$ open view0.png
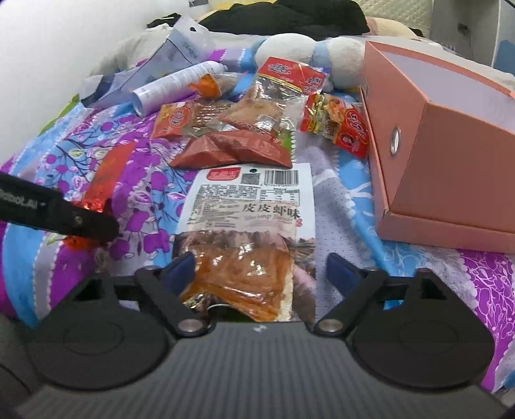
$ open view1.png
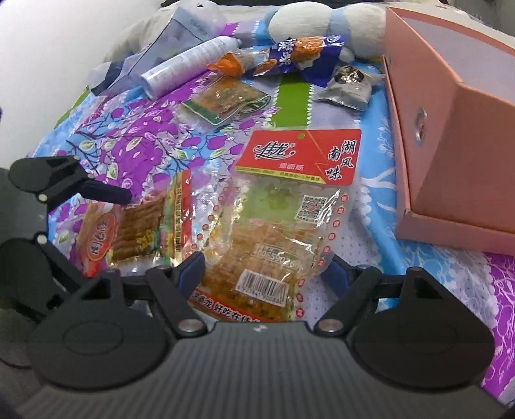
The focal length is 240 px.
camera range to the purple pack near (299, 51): 277 mm
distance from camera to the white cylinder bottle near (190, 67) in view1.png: 369 mm
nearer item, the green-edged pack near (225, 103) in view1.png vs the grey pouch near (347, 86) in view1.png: the grey pouch
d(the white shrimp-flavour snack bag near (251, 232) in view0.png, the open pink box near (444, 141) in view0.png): 145 mm
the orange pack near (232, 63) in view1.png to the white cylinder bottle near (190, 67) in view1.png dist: 105 mm
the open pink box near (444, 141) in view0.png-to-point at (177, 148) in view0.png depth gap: 177 mm
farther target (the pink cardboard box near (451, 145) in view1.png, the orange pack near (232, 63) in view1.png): the orange pack
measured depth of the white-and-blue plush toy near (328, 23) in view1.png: 299 mm
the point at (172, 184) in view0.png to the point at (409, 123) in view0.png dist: 212 mm
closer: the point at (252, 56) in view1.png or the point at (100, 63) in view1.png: the point at (252, 56) in view1.png
